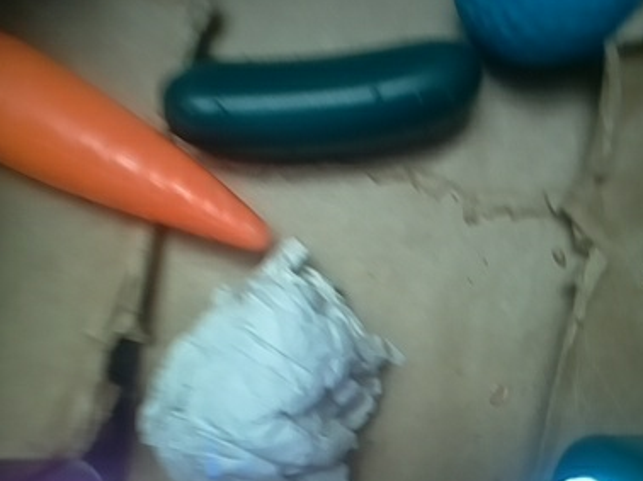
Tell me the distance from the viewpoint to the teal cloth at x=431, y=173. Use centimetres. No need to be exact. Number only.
No teal cloth in this image
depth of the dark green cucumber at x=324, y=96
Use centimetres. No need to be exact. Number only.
13
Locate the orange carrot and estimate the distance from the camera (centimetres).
x=82, y=136, 13 centimeters
